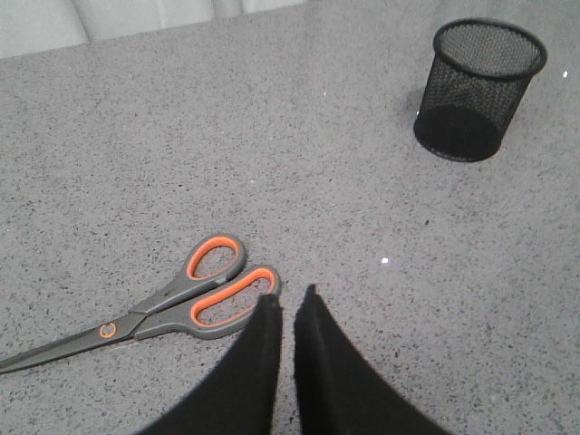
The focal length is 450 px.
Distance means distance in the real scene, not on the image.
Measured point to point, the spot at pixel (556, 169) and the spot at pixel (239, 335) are 41.2 cm apart.
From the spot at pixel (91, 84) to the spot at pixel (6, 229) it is 19.5 cm.
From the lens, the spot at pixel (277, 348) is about 9.3 cm away.
